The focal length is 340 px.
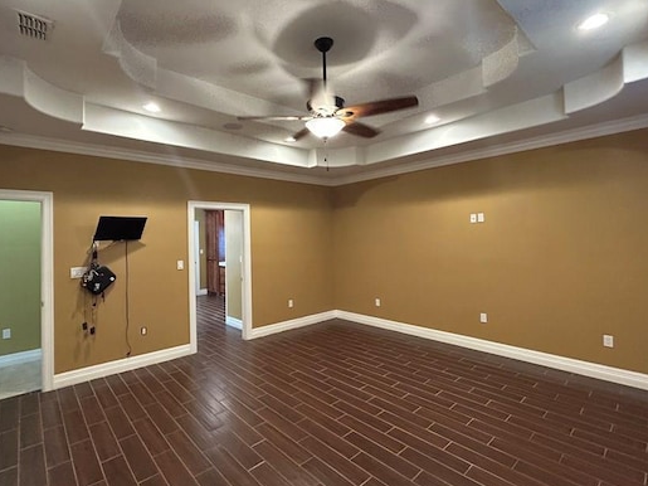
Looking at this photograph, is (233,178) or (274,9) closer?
(274,9)

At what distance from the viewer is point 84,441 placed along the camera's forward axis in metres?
2.69

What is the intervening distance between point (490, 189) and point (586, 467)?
10.8 ft

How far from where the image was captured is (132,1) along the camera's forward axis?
2119 mm

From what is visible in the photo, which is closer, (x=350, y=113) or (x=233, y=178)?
(x=350, y=113)

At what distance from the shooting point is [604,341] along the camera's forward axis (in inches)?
160

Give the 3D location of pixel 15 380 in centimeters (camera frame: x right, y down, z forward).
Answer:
(-371, 165, 378)

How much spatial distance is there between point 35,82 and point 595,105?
16.7 ft

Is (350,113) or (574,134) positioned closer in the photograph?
(350,113)

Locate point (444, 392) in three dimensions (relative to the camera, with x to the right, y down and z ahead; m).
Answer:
(1.23, 1.55, 3.69)

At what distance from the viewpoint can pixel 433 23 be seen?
2617 mm

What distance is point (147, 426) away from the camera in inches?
115

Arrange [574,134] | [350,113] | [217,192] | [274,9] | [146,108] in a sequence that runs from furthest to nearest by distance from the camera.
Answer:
[217,192]
[574,134]
[146,108]
[350,113]
[274,9]

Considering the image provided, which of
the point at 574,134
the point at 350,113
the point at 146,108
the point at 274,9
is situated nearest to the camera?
the point at 274,9

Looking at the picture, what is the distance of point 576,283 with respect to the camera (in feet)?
13.9

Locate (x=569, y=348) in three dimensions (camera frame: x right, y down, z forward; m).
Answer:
(2.86, 1.23, 4.28)

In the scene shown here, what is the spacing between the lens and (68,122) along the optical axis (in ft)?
10.0

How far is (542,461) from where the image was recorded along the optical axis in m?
2.63

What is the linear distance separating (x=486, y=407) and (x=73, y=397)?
418cm

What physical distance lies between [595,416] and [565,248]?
185 centimetres

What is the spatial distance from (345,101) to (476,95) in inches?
55.2

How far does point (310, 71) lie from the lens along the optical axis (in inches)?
128

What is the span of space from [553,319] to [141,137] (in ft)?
17.7
